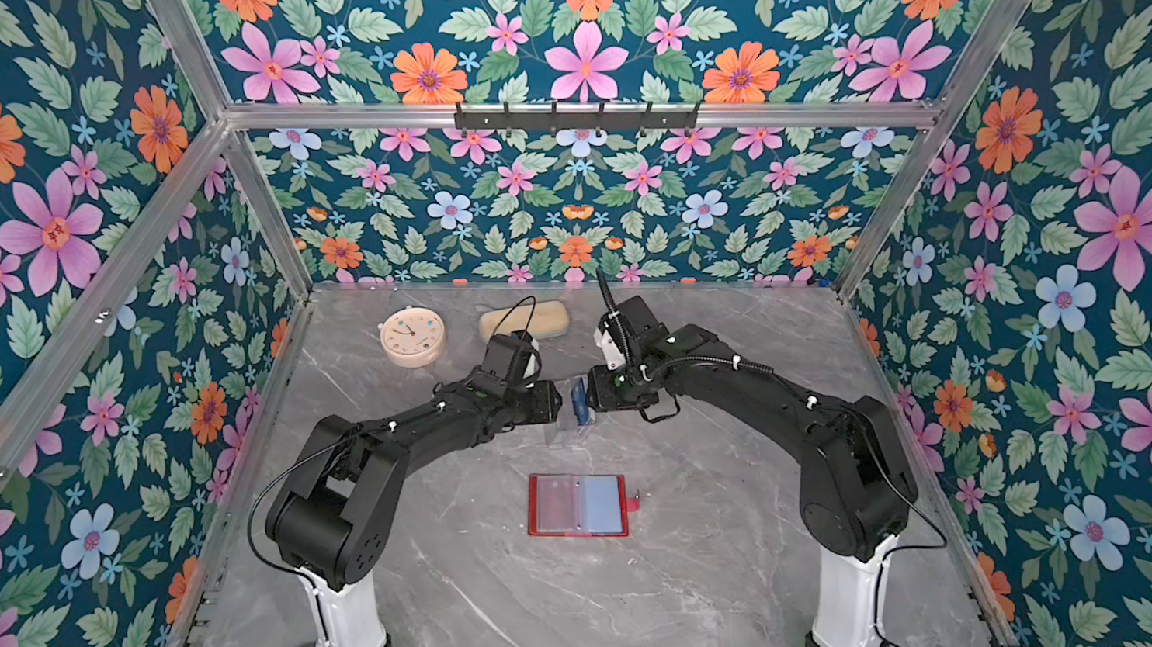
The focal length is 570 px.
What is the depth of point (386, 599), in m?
0.84
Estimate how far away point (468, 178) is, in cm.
106.4
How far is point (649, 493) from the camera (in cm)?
93.8
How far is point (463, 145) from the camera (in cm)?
101.0
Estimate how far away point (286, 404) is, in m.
1.06
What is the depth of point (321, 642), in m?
0.62
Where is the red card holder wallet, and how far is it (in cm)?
(560, 506), 91.6 cm
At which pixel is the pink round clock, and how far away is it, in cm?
(412, 337), 111.4 cm
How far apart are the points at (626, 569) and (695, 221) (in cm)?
67.6
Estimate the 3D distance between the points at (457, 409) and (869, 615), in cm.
49.6
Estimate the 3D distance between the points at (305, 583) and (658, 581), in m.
0.52
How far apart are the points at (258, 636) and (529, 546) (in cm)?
40.4
